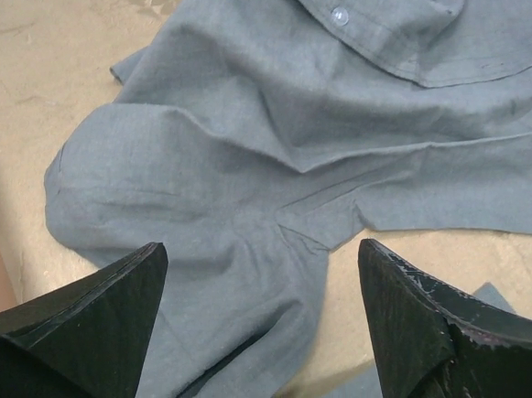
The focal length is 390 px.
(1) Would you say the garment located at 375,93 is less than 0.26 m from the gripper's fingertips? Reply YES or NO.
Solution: YES
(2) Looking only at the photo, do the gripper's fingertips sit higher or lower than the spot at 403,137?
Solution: lower
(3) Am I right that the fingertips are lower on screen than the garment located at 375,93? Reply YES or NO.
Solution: YES
